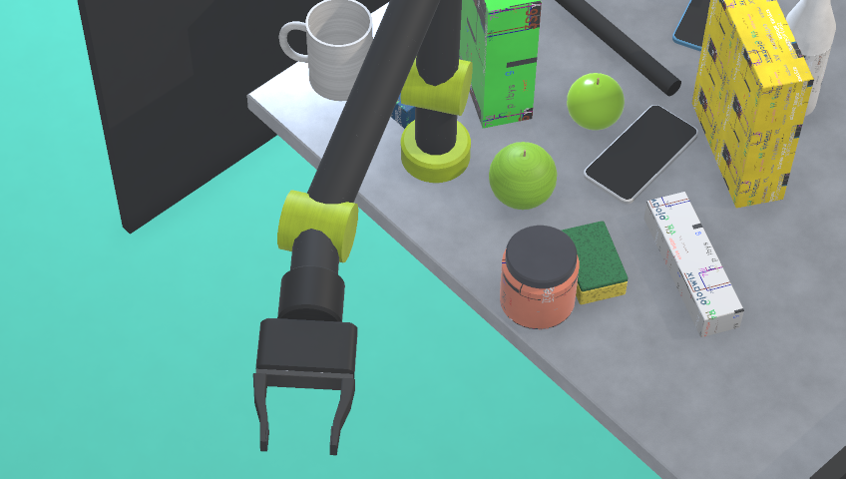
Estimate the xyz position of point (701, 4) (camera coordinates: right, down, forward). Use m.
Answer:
(0.361, -0.304, 2.488)

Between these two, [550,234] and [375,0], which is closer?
[550,234]

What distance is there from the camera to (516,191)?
2247mm

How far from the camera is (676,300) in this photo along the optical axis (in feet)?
7.29

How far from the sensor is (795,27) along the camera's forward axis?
2.27 meters

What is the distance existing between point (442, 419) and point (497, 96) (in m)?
0.69

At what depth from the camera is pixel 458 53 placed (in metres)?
2.18

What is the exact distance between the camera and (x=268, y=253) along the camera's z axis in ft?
9.97

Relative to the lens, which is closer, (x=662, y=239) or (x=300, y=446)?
(x=662, y=239)

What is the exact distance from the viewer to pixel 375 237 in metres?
3.06

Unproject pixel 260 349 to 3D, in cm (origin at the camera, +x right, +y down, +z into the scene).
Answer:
(-16.2, 11.0, 192.0)

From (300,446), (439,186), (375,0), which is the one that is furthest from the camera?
(375,0)

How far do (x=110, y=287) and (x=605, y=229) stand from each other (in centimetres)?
103.7

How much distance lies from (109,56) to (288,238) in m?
0.85

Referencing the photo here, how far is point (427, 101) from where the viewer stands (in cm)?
221.3

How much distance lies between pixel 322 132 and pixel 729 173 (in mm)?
498

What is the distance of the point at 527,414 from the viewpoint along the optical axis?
2.87 meters
